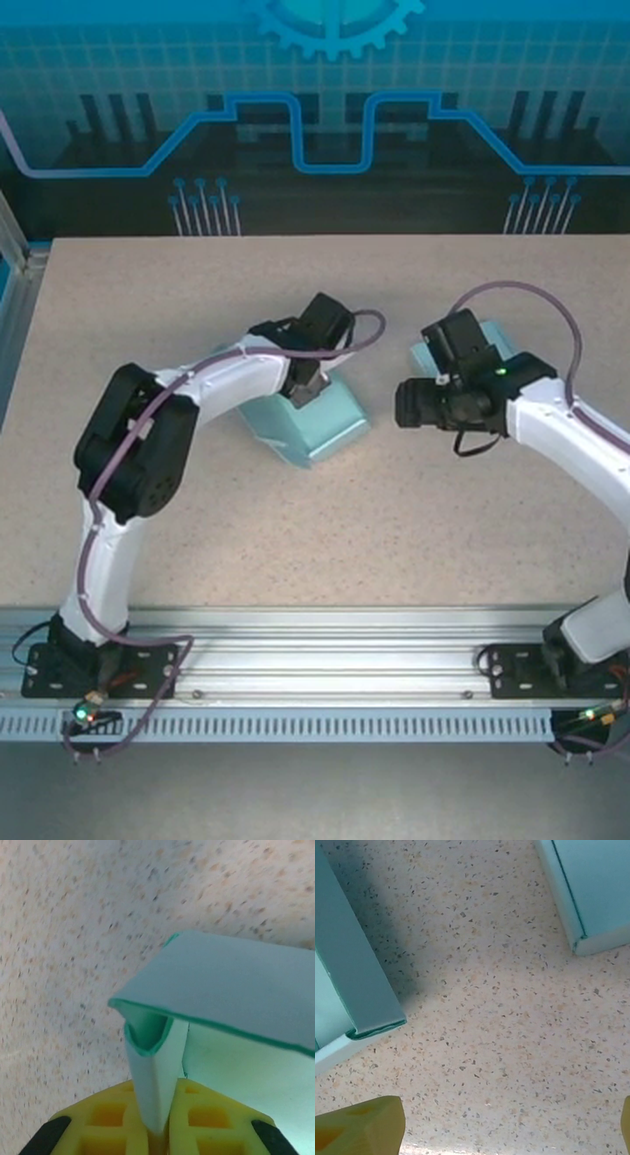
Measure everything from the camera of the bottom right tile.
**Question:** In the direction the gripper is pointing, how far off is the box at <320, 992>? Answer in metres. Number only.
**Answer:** 0.143

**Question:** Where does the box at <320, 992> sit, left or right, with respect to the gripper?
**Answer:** left

